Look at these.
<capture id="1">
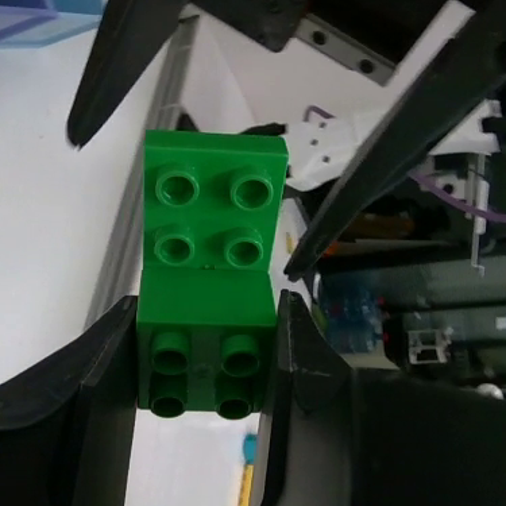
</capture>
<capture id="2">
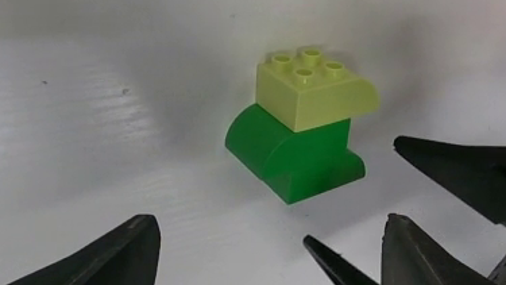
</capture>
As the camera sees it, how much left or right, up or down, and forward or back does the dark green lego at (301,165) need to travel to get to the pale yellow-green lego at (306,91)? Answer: 1 millimetre right / 30 millimetres up / 19 millimetres back
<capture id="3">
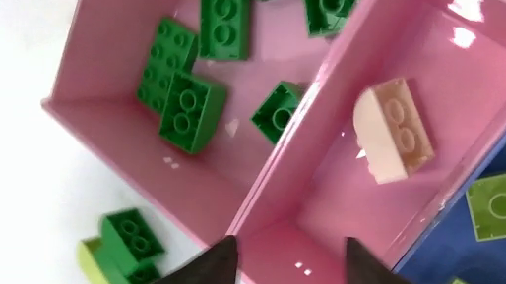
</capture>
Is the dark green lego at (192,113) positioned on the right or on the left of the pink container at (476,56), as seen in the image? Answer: left
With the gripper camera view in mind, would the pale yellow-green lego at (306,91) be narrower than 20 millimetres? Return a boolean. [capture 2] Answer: false
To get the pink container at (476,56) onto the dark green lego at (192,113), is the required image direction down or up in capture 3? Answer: down
